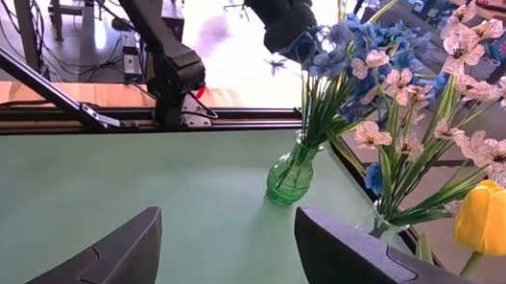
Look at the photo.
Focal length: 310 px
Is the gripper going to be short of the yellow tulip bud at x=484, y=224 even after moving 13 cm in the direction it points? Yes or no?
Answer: no
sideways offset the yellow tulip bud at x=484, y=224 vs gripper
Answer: right: 15.9 cm
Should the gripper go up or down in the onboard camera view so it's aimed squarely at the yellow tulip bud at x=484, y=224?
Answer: down
